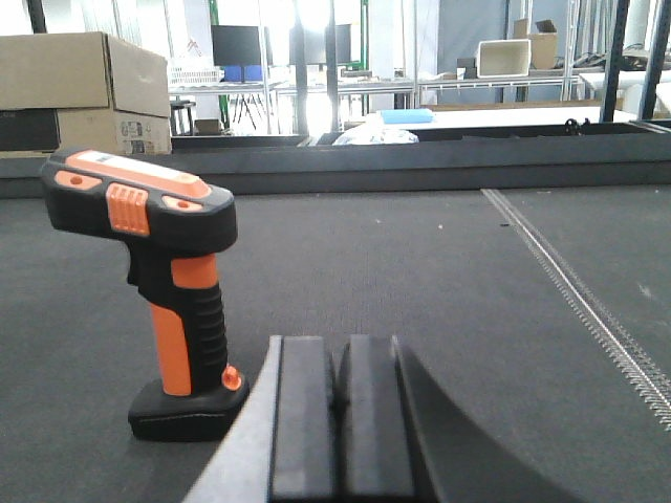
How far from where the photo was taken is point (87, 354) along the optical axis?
442 mm

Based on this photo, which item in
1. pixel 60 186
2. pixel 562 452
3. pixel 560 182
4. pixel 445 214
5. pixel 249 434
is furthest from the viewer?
pixel 560 182

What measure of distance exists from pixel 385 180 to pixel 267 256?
352 millimetres

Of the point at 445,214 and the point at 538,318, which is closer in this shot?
the point at 538,318

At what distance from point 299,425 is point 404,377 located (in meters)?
0.022

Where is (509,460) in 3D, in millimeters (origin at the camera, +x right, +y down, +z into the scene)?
(25, 32, 75)

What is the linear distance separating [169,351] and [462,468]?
29.0 centimetres

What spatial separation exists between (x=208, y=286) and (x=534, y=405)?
23.3cm

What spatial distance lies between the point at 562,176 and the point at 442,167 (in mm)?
204

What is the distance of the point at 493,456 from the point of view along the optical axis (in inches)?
2.96

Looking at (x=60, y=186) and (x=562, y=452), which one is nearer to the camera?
(x=60, y=186)

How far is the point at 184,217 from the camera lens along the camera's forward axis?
28.1 cm

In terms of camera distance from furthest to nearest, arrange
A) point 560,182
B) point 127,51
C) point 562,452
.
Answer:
point 127,51 → point 560,182 → point 562,452

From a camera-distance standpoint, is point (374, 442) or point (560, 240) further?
point (560, 240)

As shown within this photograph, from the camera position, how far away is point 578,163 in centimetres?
89.2

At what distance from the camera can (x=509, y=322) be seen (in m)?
0.466

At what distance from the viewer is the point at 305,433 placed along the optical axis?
0.273 feet

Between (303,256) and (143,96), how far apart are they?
653 millimetres

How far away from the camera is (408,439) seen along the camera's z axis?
8.3 centimetres

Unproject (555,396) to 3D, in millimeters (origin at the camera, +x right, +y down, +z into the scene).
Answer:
(155, 113, 365)

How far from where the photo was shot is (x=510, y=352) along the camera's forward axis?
16.47 inches

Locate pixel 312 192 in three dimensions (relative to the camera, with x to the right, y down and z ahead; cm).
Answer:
(-3.7, -7.9, 94.3)

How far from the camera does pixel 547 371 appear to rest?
392 millimetres
